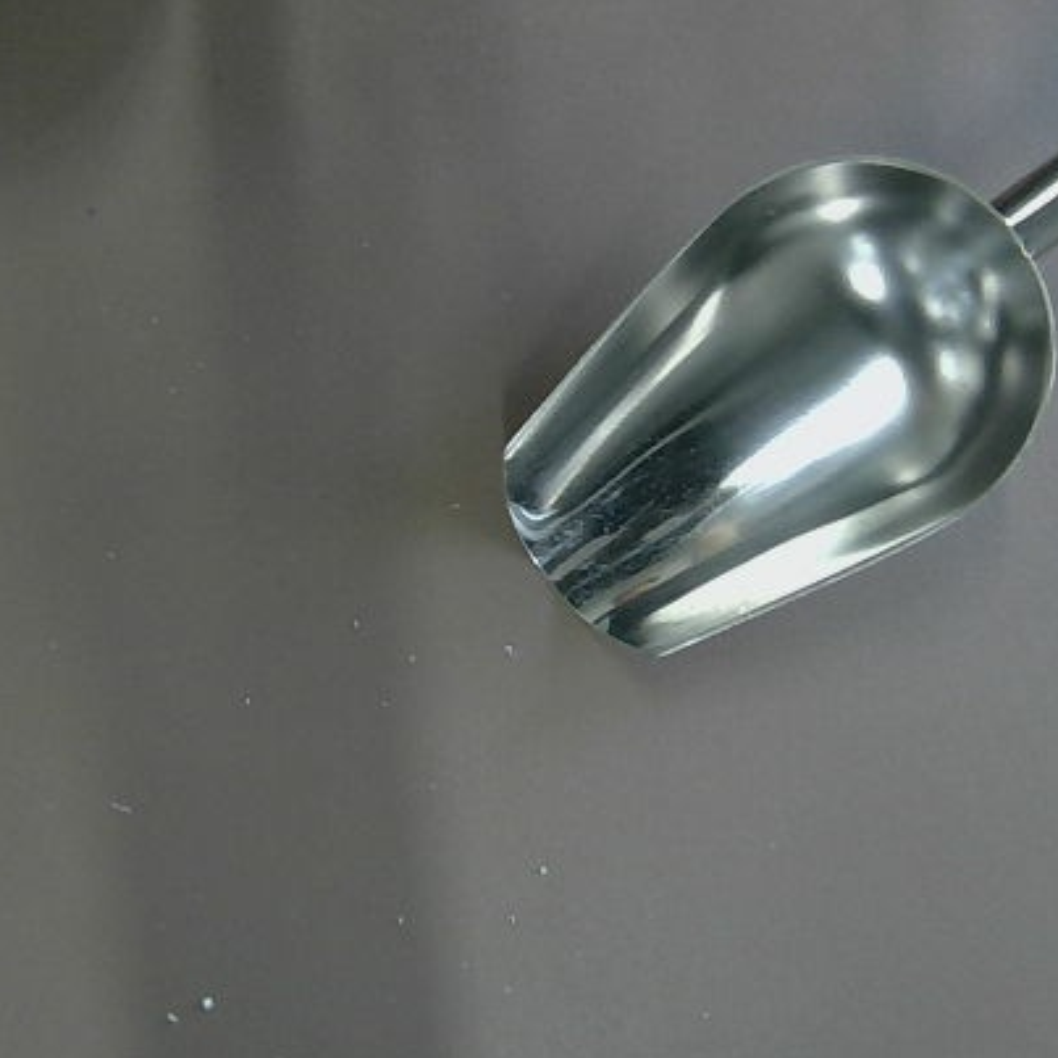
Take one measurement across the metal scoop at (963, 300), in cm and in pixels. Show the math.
Real span ≈ 7.7 cm
Edges: (827, 164), (1049, 387)
Span in pixels = √((1049 − 827)² + (387 − 164)²) = 315 px
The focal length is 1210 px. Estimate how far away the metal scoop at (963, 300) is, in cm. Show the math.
Depth = focal length × real span / span in pixels = 1210 × 7.7 / 315 = 29.6 cm
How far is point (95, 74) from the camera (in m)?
0.34
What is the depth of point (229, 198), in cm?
34.1
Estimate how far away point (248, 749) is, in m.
0.34
